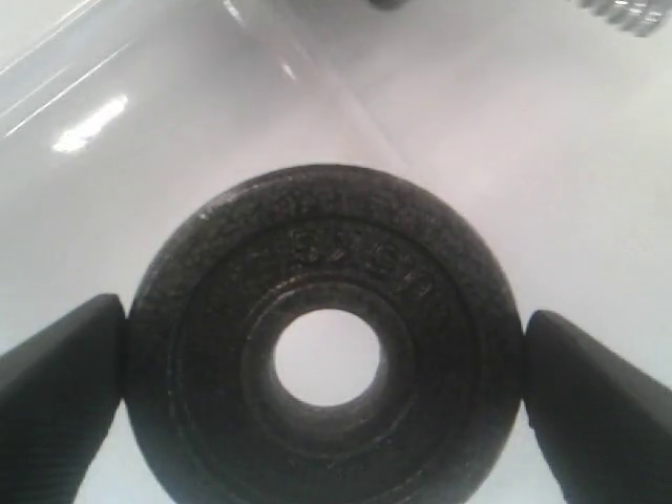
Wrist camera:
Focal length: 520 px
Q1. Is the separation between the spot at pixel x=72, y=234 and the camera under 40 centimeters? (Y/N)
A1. Y

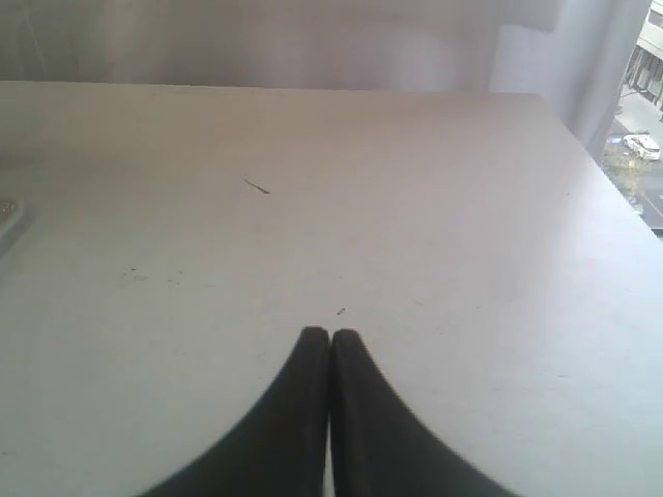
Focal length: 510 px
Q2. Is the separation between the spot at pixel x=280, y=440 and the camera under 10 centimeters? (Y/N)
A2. Y

